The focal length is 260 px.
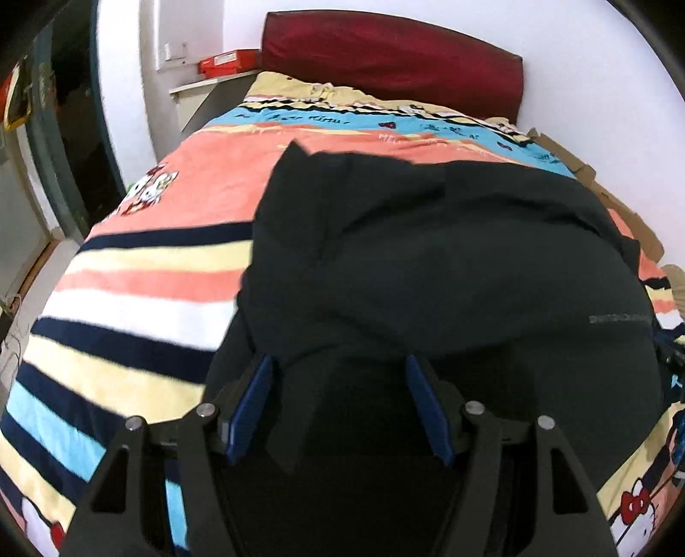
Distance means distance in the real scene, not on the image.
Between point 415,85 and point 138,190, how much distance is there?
1290 mm

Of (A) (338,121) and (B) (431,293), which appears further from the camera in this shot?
(A) (338,121)

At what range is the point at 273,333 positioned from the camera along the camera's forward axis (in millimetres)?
131

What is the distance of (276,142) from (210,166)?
0.180 m

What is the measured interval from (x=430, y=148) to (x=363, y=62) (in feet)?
2.593

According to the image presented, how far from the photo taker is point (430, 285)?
0.132 meters

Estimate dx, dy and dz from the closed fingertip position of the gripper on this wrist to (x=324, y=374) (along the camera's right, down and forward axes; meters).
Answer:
(-0.007, 0.006, -0.012)

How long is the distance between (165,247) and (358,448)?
0.304 meters

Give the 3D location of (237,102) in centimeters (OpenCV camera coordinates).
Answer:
(-48.4, -88.0, 95.0)

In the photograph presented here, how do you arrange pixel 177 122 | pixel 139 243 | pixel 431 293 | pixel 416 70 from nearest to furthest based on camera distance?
pixel 431 293 < pixel 139 243 < pixel 177 122 < pixel 416 70

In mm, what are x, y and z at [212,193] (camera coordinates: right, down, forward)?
(-195, -145, 351)

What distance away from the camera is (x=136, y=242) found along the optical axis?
27.7 centimetres

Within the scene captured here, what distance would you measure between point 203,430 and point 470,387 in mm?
118

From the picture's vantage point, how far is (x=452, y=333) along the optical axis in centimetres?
12.3

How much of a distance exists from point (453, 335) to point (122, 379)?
0.255 meters

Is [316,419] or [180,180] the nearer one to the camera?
[316,419]

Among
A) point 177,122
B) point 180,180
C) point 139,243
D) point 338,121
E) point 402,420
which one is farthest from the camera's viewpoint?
point 177,122

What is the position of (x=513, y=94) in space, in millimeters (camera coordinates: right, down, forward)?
(995, -1108, 934)

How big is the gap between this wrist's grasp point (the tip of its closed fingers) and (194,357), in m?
0.132

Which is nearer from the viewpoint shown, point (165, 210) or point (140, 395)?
point (140, 395)

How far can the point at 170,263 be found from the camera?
253mm

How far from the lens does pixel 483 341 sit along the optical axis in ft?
0.394

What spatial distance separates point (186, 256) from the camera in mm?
261

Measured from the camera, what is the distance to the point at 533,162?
73.7 centimetres

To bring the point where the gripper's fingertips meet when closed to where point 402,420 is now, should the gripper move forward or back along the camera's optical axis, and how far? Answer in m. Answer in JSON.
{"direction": "back", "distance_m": 0.022}

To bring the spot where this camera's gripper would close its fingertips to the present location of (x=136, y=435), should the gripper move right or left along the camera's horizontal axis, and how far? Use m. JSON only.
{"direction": "left", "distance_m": 0.059}

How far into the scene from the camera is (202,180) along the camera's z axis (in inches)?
15.31
